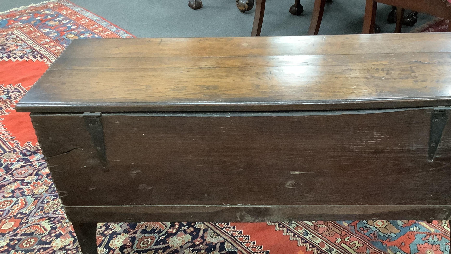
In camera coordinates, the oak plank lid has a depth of 1.5m.
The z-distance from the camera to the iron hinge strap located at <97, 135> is 1.4m.
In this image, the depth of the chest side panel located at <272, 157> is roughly 1.4m.
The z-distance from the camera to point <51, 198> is 1.9m.
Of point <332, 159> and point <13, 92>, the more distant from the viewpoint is point <13, 92>.
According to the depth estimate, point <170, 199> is 1.5m from the camera.
